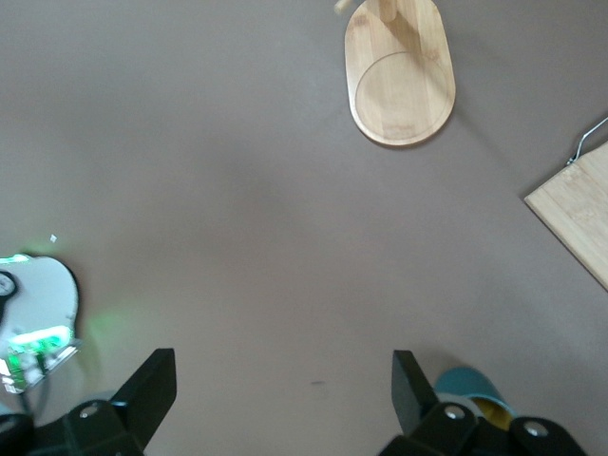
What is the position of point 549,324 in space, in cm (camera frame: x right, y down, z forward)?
(29.1, 11.1, 43.8)

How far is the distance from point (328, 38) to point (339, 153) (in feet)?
0.56

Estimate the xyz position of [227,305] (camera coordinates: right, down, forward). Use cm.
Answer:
(-11.9, 10.9, 54.9)

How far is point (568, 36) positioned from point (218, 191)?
0.50 m

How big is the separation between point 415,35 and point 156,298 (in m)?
0.54

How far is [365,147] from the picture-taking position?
508 millimetres

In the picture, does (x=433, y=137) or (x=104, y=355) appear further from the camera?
(x=104, y=355)

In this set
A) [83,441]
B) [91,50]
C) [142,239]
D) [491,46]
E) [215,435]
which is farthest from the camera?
[91,50]

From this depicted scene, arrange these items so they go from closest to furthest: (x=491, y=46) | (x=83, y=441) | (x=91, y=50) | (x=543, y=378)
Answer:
(x=83, y=441), (x=543, y=378), (x=491, y=46), (x=91, y=50)

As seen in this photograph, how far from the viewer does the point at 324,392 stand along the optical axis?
0.50 metres

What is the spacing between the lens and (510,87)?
18.25 inches

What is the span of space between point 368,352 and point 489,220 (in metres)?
0.23

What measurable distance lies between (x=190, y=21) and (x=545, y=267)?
633 mm

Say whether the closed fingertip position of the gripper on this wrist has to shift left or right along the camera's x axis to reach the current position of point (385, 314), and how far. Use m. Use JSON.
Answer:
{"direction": "right", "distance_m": 0.114}

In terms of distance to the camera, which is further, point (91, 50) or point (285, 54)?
point (91, 50)

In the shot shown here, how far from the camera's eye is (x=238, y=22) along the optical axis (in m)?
0.57

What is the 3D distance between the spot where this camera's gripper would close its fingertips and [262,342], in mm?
383

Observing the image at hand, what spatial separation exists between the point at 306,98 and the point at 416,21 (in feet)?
0.58

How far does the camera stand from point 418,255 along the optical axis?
0.48m

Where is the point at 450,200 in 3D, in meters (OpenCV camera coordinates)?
(0.186, -0.040, 0.475)

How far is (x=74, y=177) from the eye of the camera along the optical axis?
639 millimetres

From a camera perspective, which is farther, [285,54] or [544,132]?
[285,54]

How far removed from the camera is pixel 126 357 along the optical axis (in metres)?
0.59

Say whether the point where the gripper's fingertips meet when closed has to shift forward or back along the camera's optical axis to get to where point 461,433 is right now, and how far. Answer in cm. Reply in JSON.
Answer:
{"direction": "back", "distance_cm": 6.9}

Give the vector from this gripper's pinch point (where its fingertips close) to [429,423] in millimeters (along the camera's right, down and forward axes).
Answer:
(44, -9, -63)

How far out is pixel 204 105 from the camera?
0.58 m

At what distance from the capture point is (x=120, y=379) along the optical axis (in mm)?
591
